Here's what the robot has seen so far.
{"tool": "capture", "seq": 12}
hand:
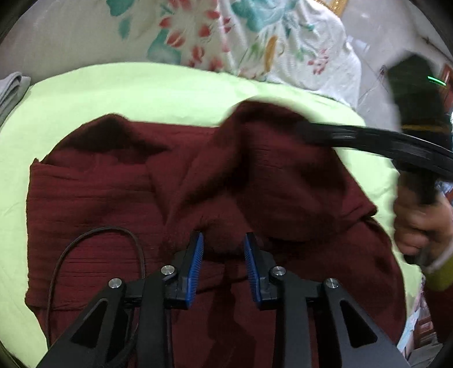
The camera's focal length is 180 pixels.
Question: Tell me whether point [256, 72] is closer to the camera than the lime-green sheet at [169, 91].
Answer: nope

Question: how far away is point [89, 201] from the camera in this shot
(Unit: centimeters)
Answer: about 13.1 centimetres

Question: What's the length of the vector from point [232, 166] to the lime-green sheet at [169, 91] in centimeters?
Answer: about 22.4 centimetres

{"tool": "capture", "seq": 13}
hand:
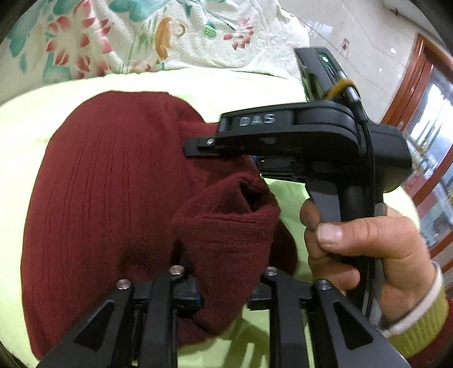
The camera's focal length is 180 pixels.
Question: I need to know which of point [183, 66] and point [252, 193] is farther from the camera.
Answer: point [183, 66]

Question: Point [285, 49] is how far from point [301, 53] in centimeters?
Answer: about 59.8 centimetres

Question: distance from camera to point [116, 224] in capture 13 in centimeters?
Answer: about 10.0 centimetres

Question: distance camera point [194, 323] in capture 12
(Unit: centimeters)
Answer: about 10.3 centimetres

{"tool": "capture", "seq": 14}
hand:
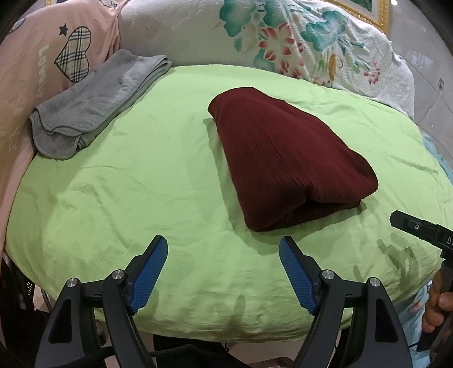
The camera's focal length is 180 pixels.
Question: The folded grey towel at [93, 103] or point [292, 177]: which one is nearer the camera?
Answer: point [292, 177]

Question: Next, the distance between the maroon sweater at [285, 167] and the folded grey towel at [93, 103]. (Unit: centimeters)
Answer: about 45.6 centimetres

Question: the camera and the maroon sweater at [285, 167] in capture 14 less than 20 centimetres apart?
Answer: yep

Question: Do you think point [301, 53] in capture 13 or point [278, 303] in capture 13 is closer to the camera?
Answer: point [278, 303] in capture 13

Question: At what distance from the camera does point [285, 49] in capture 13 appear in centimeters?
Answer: about 51.3 centimetres

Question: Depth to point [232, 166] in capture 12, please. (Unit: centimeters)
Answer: about 14.7 centimetres

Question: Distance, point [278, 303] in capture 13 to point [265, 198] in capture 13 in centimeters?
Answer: about 7.0 centimetres

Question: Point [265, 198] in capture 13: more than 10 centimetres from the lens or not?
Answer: yep

